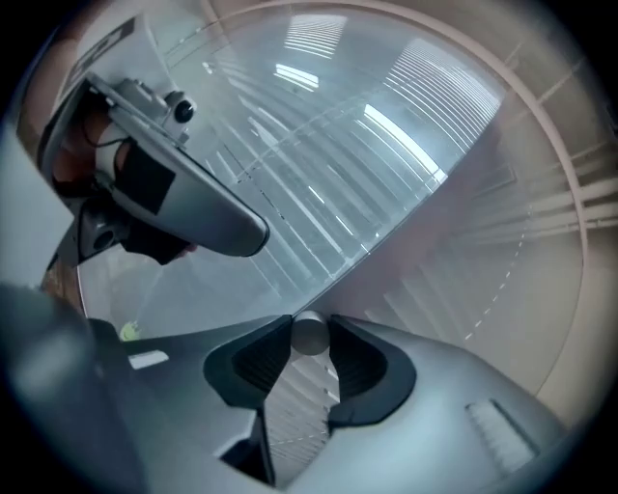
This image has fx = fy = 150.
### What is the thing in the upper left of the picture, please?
A grey mechanical device with a dark panel

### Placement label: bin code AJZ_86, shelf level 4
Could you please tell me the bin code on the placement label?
AJZ_86

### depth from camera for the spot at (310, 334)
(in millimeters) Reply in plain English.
That's 106 mm.

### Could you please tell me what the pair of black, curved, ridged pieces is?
Gripper fingers

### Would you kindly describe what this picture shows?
A wide-angle view shows a gripper with black fingers at a small round grey object, in front of a shiny surface with bright streaks of light, with a grey mechanical device at the upper left.

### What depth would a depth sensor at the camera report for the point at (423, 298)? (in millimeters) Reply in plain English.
About 135 mm from the camera.

